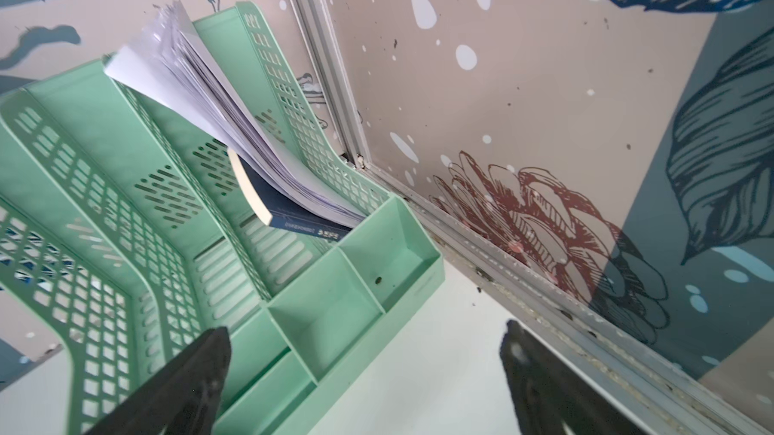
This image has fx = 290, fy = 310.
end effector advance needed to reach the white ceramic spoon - No white ceramic spoon in view.
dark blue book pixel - (301, 226)
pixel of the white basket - Not found.
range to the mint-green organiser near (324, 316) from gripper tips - 9.0 in.
